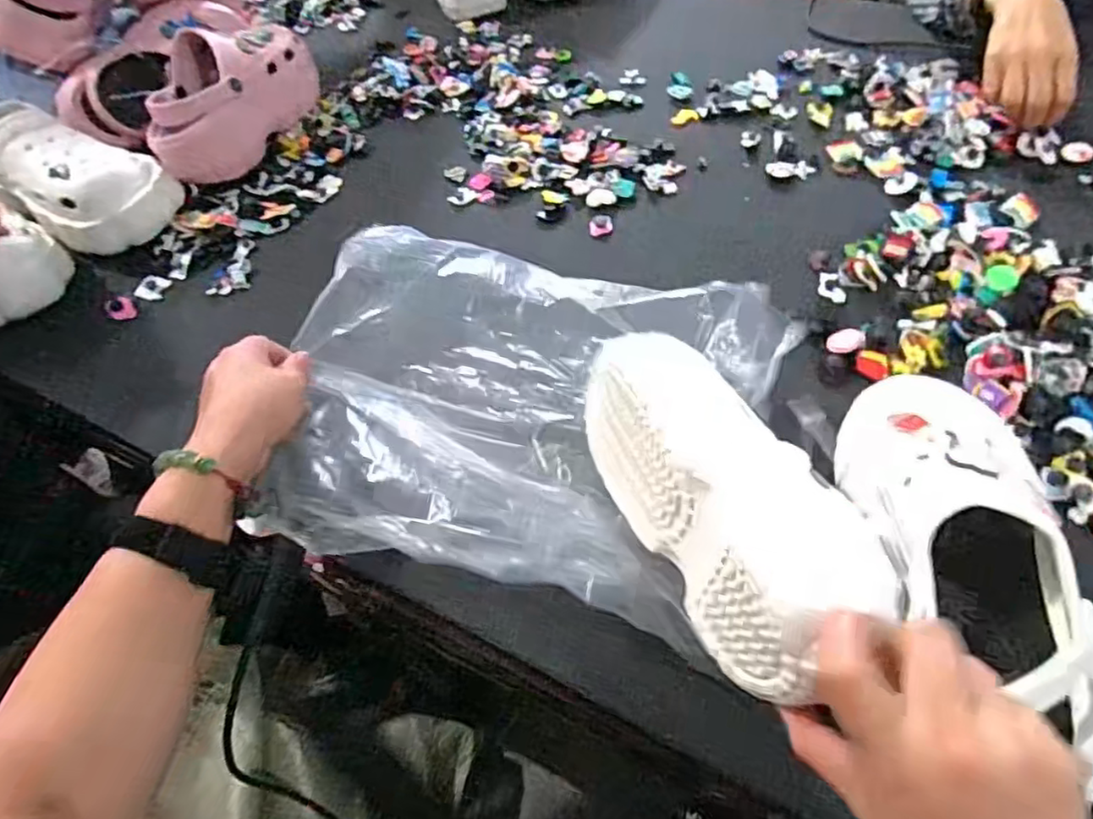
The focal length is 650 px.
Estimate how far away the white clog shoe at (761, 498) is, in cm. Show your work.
Opposite edges: (628, 334), (891, 620)
Actual size parallel to the image plane ≈ 22.3 cm
Size in pixels = √((891 − 628)² + (620 − 334)²) = 389 px
Distance = focal length × actual size ÷ size in pixels = 650 × 22.3 ÷ 389 = 37.3 cm
